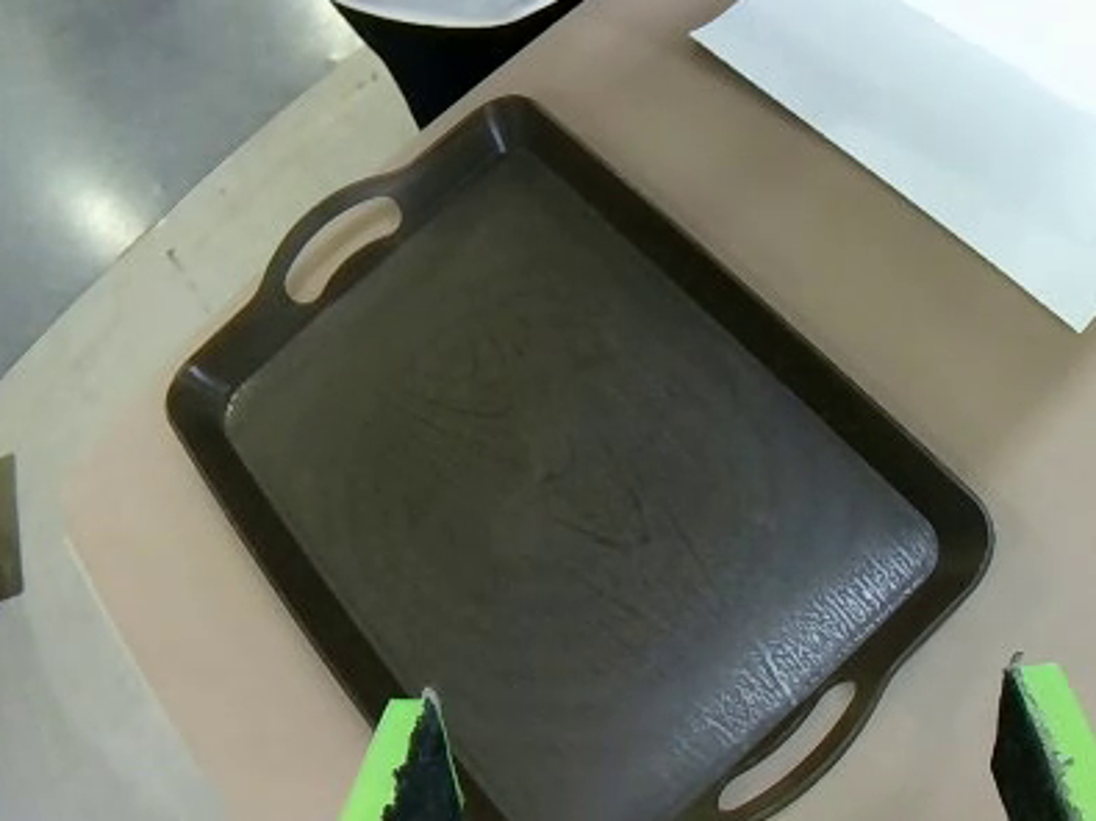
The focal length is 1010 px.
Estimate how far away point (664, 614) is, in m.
0.486
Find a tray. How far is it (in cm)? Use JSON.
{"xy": [542, 475], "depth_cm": 52.0}
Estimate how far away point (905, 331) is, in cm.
52.4
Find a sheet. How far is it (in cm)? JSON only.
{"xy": [1052, 195], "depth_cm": 54.1}
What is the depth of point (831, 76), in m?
0.589
